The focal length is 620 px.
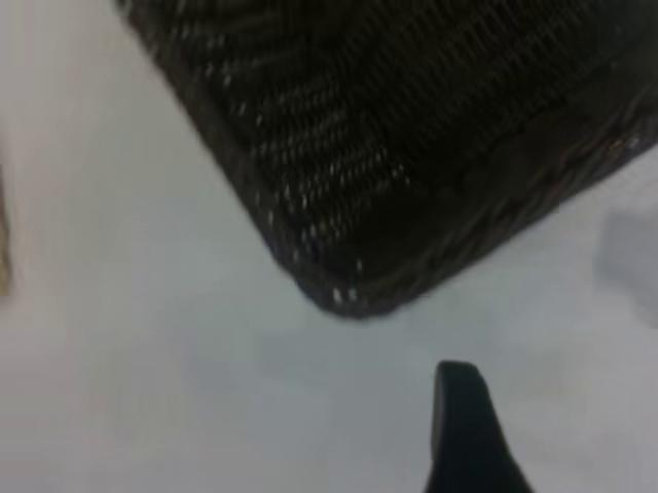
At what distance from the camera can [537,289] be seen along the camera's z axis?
308 mm

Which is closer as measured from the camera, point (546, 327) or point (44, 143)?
point (546, 327)

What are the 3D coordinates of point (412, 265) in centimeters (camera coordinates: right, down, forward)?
(3.3, 0.5, 22.8)

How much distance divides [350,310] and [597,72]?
0.155 meters

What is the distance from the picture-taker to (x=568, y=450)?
31.2cm

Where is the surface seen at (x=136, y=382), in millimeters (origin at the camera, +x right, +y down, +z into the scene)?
(-136, 95, 456)

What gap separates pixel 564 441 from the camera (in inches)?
12.27

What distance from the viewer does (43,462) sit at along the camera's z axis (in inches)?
20.72

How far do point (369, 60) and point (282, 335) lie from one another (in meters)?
0.170

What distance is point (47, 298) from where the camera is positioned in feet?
1.607

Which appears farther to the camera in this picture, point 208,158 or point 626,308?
point 208,158

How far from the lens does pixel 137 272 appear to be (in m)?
0.438

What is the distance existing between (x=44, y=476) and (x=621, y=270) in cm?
47.6

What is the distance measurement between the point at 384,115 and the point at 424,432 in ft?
0.576

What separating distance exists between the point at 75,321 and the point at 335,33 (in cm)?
29.6

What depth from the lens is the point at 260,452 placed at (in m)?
0.409

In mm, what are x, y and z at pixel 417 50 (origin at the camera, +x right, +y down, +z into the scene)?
(48, -102, 318)

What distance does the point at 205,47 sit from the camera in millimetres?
269

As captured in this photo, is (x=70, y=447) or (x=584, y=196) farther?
(x=70, y=447)

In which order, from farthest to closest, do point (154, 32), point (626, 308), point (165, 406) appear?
point (165, 406), point (626, 308), point (154, 32)

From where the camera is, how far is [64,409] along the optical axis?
0.502 metres

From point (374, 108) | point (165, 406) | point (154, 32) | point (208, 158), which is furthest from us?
point (165, 406)

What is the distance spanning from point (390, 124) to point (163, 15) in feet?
0.414
